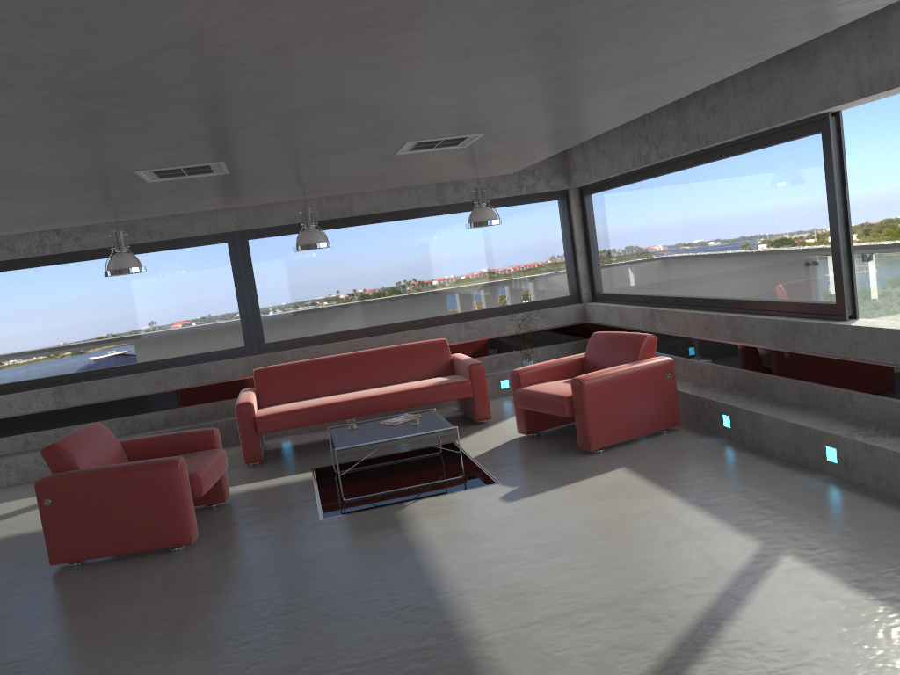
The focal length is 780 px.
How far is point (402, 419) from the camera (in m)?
7.03
